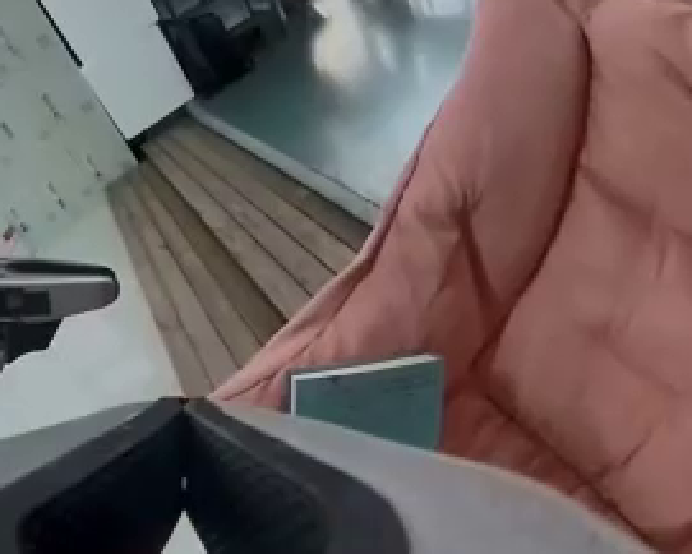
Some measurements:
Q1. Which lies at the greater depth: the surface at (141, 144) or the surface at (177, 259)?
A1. The surface at (141, 144)

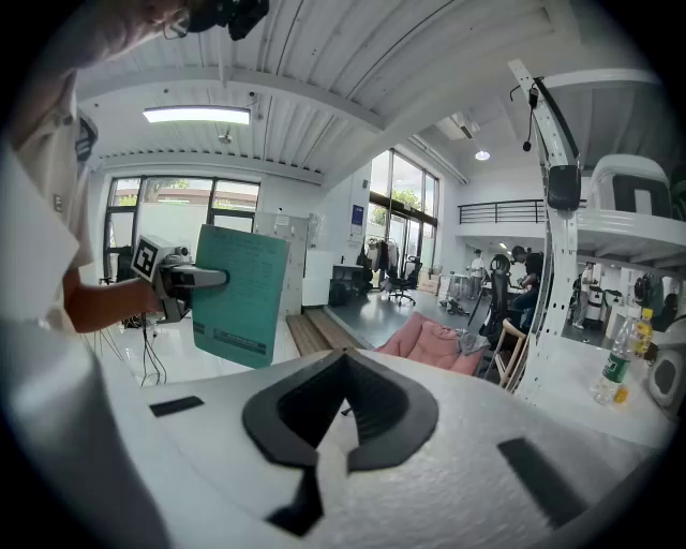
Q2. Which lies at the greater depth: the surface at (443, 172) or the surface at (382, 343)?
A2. The surface at (443, 172)

